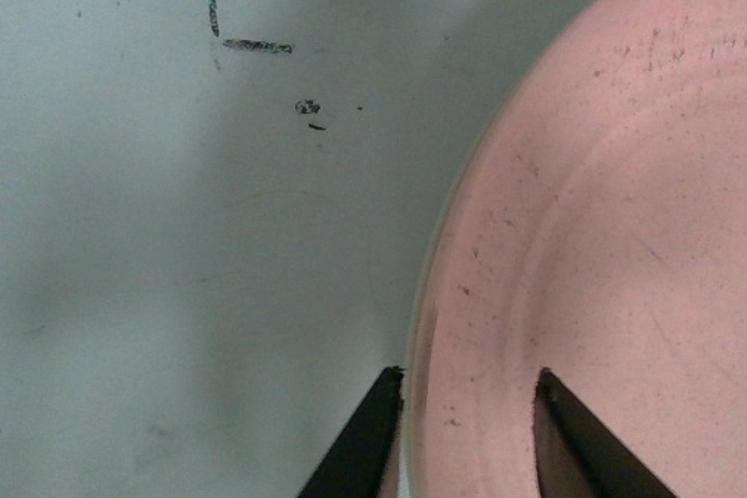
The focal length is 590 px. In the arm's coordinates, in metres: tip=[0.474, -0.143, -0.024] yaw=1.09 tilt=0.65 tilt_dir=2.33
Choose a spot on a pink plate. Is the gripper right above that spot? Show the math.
Pink plate: pixel (657, 235)
Where the gripper would land: (416, 357)
Gap right in the image ≈ 0.072 m
Gap up in the image ≈ 0.031 m
Image right, in the arm's axes = (cos(yaw), sin(yaw)) = (cos(1.09), sin(1.09)) = (0.462, 0.887)
Image up, in the arm's axes = (-sin(yaw), cos(yaw)) = (-0.887, 0.462)
Move = gap right × image right + gap up × image up = 0.072 × (0.462, 0.887) + 0.031 × (-0.887, 0.462) = (0.006, 0.078) m
New position = tip + move = (0.474, -0.143) + (0.006, 0.078) = (0.480, -0.065) m
Distance to move = √(0.006² + 0.078²) = 0.078 m
Lined up (within 0.02 m)? 0.078 ≥ 0.02, so no
